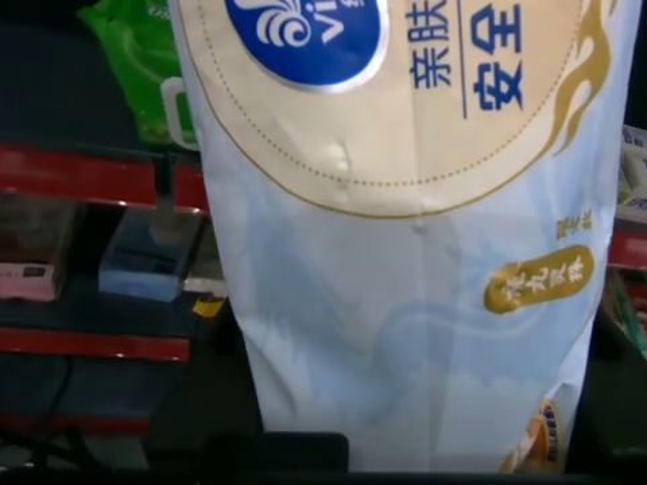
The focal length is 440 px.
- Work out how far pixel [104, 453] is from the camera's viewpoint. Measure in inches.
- Estimated at 41.7 in.
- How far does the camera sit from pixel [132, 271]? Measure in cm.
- Its depth is about 72.5 cm.
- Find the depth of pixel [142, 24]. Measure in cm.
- Roughly 30.4 cm.
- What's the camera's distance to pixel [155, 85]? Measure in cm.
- Somewhere near 31.2 cm.
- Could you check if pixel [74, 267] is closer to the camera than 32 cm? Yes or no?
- no
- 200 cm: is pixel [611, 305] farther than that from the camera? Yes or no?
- no
